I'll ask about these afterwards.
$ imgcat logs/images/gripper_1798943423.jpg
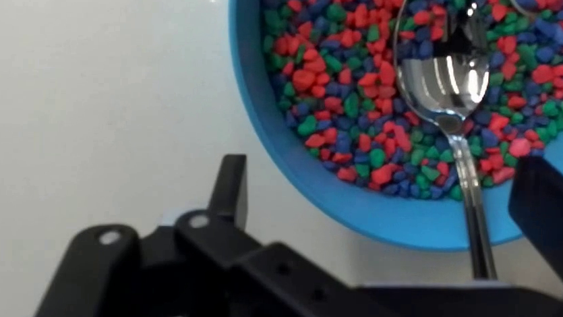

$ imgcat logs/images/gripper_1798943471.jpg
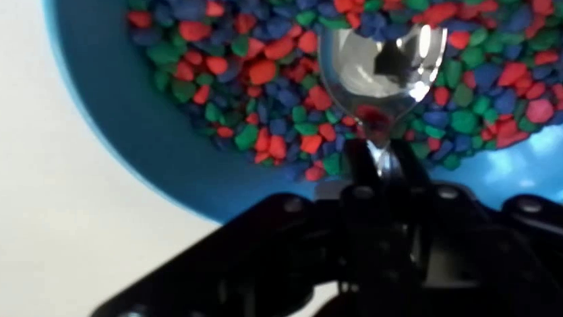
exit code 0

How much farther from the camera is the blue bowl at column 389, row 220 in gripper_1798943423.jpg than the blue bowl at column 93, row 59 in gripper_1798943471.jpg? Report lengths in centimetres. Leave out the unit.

8.1

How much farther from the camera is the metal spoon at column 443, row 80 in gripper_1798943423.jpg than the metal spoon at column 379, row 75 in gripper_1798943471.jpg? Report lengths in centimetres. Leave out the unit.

4.9

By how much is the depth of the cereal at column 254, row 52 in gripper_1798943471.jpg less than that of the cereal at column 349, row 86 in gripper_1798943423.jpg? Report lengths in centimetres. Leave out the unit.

5.8

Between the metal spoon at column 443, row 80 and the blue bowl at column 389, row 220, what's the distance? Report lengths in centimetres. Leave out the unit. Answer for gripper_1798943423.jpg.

6.3

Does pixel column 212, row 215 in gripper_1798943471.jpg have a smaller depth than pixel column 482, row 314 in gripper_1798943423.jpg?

nope

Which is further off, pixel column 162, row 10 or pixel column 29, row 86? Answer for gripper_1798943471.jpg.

pixel column 29, row 86

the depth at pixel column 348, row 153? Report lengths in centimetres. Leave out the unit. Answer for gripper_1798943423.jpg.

20.1

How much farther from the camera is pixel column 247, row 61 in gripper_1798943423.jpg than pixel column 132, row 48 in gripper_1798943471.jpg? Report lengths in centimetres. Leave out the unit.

4.8

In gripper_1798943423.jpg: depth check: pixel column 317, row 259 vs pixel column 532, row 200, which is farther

pixel column 317, row 259

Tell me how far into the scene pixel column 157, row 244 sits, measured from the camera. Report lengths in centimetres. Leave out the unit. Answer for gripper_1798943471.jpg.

30.3

